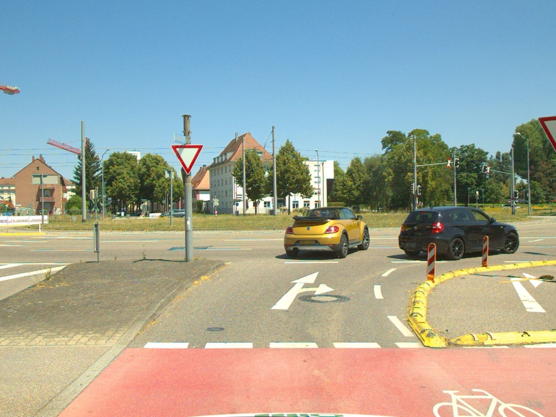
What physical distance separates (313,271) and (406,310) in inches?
199

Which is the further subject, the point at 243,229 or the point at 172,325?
the point at 243,229

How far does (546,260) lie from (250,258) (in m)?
7.89

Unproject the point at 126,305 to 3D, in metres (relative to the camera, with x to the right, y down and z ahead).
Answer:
(-2.14, 1.31, 7.89)

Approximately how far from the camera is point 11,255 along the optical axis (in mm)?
19517

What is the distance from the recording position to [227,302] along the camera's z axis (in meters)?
8.93

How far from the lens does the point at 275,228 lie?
30.3 metres

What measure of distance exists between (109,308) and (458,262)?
979 centimetres

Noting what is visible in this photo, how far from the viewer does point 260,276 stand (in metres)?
12.4

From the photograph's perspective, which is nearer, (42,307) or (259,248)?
(42,307)

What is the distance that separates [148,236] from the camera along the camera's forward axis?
27.0 metres

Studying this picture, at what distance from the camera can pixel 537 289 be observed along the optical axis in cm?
1006

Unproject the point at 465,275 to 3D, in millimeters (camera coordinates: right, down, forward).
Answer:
(3990, 1352, 12047)

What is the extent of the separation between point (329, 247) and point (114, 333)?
31.9ft

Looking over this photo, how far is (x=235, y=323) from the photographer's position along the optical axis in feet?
23.9

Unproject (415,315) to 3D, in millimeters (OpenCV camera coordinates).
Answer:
(1819, 1348, 7468)

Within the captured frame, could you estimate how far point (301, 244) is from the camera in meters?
15.8

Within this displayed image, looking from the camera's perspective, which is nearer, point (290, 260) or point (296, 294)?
point (296, 294)

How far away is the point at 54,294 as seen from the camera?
9.14m

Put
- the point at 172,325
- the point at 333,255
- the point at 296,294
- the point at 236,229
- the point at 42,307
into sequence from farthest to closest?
the point at 236,229
the point at 333,255
the point at 296,294
the point at 42,307
the point at 172,325

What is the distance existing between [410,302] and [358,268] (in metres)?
4.66

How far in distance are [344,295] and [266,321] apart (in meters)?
2.36

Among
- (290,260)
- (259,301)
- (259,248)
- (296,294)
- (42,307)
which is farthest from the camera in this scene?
(259,248)
